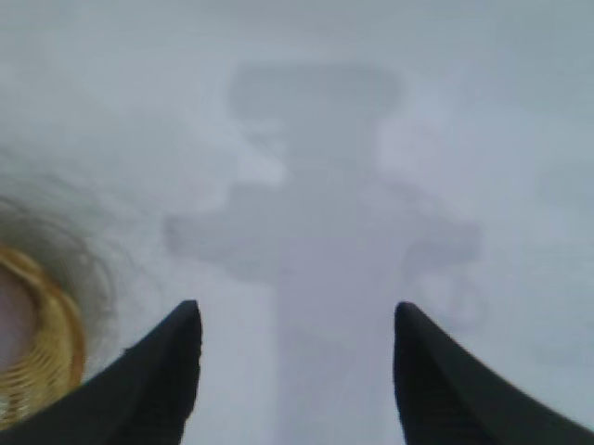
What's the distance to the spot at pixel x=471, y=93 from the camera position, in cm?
24cm

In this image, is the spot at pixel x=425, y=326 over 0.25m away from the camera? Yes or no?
No

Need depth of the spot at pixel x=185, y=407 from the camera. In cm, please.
11cm

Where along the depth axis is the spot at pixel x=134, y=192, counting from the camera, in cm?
25cm

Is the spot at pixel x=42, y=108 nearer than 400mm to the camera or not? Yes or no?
Yes

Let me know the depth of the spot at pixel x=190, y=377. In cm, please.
11cm

